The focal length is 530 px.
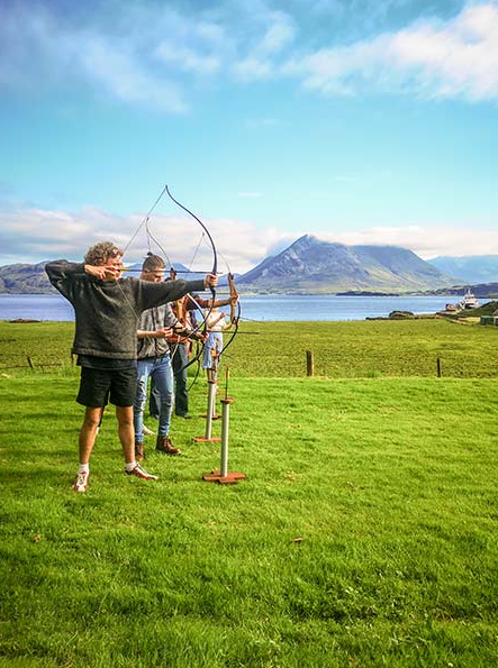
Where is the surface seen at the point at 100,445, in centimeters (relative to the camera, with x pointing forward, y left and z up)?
(705, 198, -149)

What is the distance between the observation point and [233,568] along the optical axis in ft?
12.4

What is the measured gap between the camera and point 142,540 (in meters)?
4.19

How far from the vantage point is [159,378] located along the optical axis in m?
6.56

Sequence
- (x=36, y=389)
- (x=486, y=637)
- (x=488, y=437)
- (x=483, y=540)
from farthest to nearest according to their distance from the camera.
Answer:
(x=36, y=389)
(x=488, y=437)
(x=483, y=540)
(x=486, y=637)

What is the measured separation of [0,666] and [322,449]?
503 centimetres

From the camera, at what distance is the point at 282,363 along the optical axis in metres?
25.3

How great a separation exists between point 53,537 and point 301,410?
627 centimetres

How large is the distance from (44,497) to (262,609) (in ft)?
8.61

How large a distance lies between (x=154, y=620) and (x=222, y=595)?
48 cm

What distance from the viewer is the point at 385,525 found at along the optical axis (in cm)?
461

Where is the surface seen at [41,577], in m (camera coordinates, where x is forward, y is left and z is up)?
(3.58, 1.40, -1.65)

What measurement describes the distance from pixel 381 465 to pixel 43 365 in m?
15.9

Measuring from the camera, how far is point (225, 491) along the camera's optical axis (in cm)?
540

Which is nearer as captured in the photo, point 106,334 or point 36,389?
point 106,334

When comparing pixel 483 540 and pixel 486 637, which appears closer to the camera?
pixel 486 637

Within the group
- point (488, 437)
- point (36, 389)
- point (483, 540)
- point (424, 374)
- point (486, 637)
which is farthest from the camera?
point (424, 374)

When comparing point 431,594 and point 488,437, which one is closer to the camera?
point 431,594

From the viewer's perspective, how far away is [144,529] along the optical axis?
4.42 m

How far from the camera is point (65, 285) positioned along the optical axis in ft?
16.8

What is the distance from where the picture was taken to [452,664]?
9.45ft

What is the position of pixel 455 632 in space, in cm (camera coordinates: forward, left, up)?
(312, -121, -175)

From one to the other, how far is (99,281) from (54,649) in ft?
10.5
